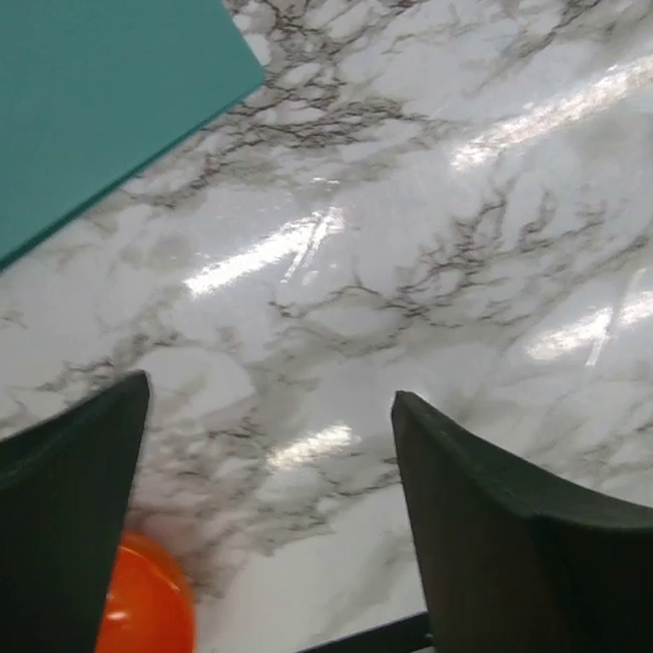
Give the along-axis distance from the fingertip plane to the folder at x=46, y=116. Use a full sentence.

The remaining forward travel before the fingers are even with the folder at x=46, y=116 is 8.7 in.

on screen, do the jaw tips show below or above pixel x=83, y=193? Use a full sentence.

The jaw tips appear below pixel x=83, y=193 in the photo.

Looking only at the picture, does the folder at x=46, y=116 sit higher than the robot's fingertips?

Yes.

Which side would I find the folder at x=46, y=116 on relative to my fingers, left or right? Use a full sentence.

The lateral correction needed for the folder at x=46, y=116 is to the left.

